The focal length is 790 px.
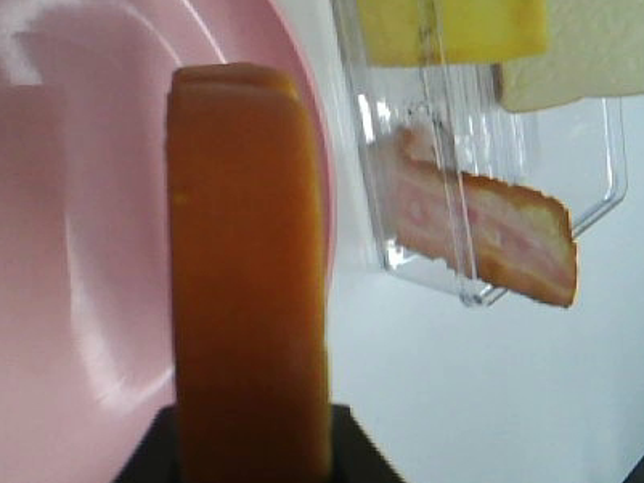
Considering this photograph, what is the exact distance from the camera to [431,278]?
343 millimetres

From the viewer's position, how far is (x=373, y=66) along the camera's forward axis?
1.066ft

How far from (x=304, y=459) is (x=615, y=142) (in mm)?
353

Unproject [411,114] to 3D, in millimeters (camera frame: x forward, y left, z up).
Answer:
(316, -35, 50)

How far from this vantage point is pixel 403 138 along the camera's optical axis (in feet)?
1.066

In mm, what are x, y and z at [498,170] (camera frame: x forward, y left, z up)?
(419, -90, 36)

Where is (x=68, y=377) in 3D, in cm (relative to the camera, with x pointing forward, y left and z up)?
(24.6, 8.1, -4.3)

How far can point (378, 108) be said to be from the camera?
1.090 feet

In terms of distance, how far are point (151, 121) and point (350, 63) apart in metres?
0.104

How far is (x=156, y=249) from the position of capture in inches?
10.44

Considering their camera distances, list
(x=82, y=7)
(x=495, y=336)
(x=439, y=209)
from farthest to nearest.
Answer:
(x=495, y=336)
(x=439, y=209)
(x=82, y=7)

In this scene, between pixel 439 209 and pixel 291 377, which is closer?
pixel 291 377

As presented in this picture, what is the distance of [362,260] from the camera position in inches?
13.94

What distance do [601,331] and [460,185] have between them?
26.9 centimetres

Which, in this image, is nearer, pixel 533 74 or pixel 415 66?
pixel 415 66

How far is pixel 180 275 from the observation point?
0.284 ft

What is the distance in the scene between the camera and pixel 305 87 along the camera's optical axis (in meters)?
0.272

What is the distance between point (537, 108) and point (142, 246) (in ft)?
0.726

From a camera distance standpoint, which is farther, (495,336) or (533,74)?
(495,336)

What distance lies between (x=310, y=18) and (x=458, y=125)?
0.109 metres

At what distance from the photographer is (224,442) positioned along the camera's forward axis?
87 millimetres

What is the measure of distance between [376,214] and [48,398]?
0.168 metres

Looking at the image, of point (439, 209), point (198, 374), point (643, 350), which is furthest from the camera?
point (643, 350)
